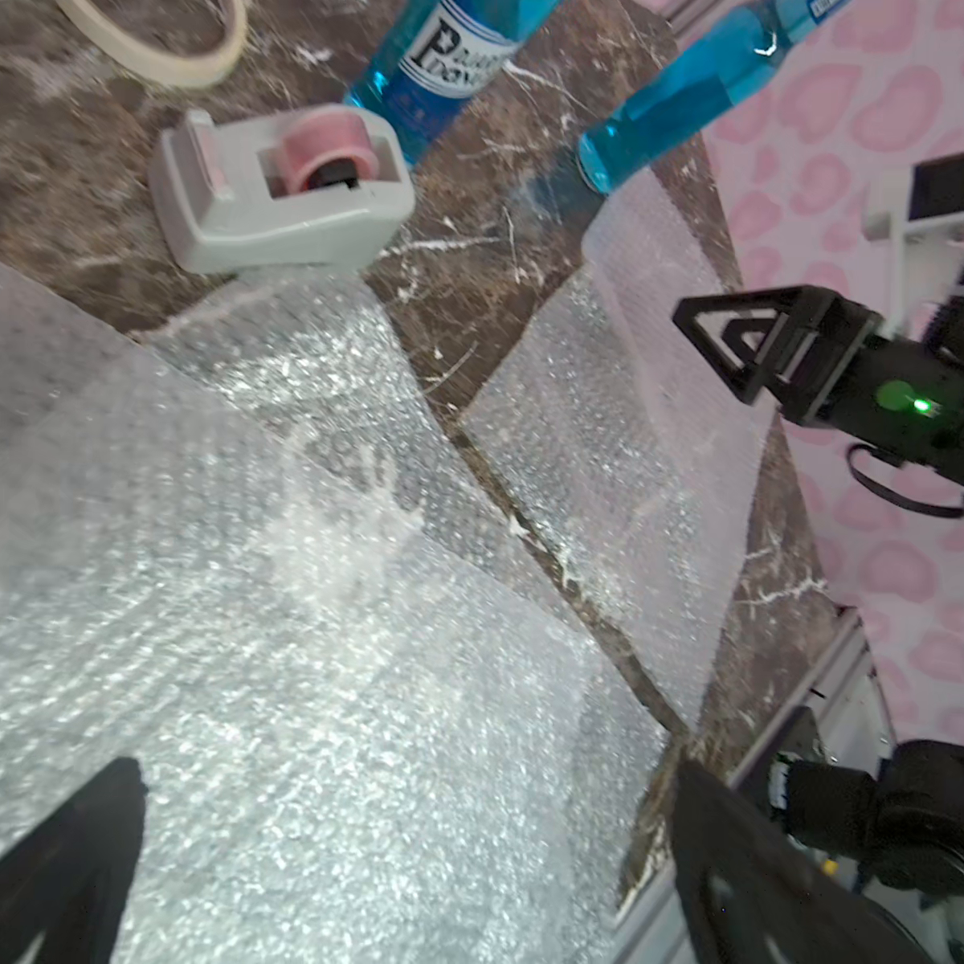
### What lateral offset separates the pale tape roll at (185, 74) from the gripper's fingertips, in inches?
Roughly 4.0 inches to the left for the pale tape roll at (185, 74).

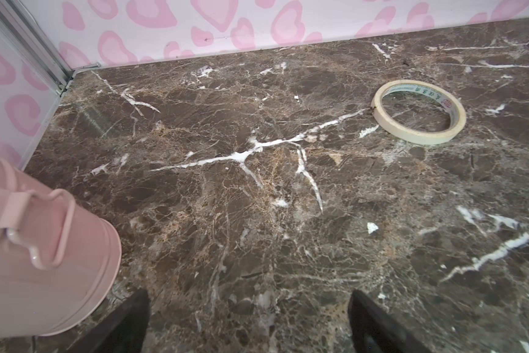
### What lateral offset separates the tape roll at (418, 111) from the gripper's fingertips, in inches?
Roughly 8.1 inches to the right for the tape roll at (418, 111).

